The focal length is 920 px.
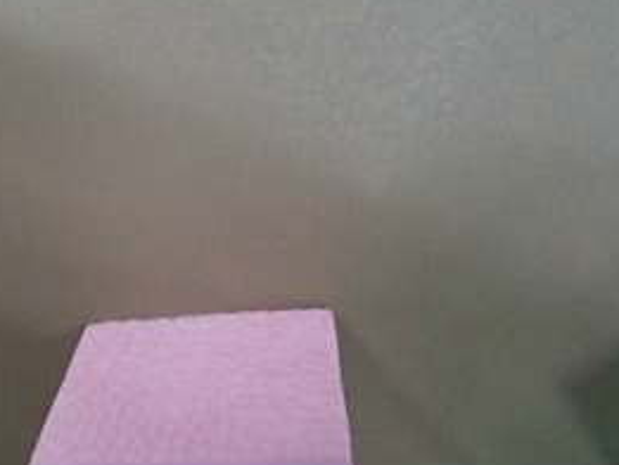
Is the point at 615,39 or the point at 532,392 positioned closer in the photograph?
the point at 615,39

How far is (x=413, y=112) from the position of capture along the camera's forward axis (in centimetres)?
21.5

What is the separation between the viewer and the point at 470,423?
0.793ft

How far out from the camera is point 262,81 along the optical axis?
0.690 ft

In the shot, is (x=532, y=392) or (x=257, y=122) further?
(x=532, y=392)

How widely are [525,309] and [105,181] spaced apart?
0.349 feet

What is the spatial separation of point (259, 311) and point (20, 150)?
0.230 feet

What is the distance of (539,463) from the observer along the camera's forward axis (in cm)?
24.7

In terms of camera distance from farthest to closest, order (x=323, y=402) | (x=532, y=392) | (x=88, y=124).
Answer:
(x=532, y=392)
(x=88, y=124)
(x=323, y=402)

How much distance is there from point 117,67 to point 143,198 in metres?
0.032

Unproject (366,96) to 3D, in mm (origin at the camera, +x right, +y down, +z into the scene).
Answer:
(12, -31, 213)

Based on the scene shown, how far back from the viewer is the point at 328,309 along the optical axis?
227mm

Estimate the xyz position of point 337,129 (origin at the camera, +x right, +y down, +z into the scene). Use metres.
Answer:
(0.006, -0.024, 0.215)

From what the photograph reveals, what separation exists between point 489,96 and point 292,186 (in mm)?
49

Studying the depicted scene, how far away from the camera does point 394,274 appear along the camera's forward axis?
22.8 cm

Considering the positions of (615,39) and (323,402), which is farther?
(615,39)

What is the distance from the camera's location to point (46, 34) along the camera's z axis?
0.203 meters

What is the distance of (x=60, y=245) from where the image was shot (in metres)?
0.219

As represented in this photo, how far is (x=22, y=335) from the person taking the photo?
22.6 cm

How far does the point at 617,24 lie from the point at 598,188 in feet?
0.123

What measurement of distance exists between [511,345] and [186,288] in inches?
3.19

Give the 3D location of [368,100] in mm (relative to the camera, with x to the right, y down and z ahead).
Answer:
(13, -30, 214)

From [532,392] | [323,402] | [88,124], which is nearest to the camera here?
[323,402]
